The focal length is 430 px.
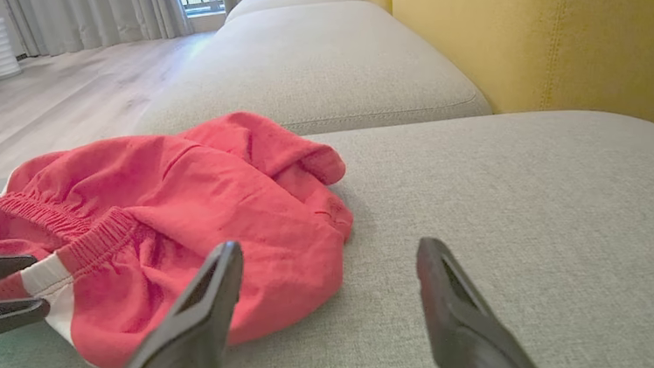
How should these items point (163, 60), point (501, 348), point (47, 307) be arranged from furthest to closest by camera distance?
point (163, 60) → point (47, 307) → point (501, 348)

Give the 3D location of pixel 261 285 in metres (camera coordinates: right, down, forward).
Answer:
(-0.029, 0.045, 0.189)

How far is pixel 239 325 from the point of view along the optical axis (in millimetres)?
181

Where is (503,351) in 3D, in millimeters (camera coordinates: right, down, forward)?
(30, 28, 71)

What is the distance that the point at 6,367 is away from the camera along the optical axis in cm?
20.4

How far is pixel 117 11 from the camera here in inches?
138.74

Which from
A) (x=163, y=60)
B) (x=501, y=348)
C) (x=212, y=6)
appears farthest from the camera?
(x=212, y=6)

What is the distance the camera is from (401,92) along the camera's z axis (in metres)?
0.636

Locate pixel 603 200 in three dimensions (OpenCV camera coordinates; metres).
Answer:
(0.187, 0.011, 0.289)

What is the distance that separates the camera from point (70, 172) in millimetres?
281

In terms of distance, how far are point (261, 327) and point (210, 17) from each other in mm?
3854

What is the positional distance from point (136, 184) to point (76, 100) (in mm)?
2286

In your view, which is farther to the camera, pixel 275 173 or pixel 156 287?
pixel 275 173

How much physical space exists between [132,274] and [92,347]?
4.2cm

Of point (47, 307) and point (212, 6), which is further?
point (212, 6)

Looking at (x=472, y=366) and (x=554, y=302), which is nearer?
(x=472, y=366)

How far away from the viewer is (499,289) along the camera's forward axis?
8.78 inches

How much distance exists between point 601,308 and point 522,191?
111mm

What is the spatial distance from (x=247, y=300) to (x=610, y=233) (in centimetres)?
21.8

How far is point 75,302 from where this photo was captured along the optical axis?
0.203 meters

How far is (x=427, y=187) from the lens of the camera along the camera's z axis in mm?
319

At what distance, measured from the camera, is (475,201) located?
296 millimetres

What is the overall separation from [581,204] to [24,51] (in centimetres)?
436.7
